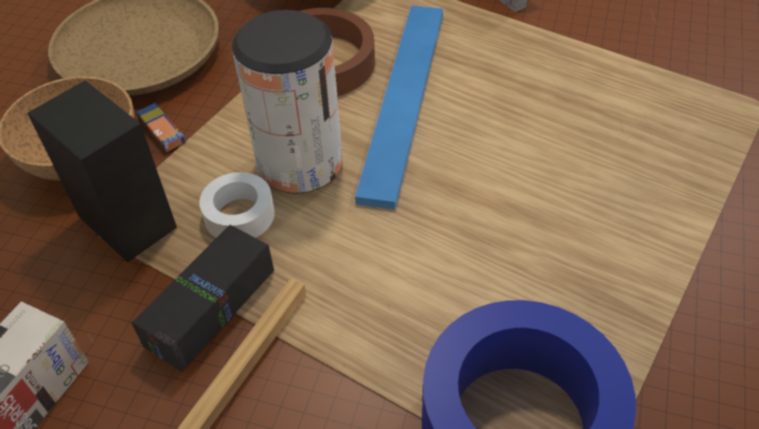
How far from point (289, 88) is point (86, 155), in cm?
13.1 centimeters
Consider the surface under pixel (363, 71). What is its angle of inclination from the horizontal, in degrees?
90 deg
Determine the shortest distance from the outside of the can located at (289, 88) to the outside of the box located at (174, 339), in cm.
5.9 centimeters
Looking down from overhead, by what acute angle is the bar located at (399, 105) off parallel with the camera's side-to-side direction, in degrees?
79 deg
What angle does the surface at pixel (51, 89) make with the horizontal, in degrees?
83 deg
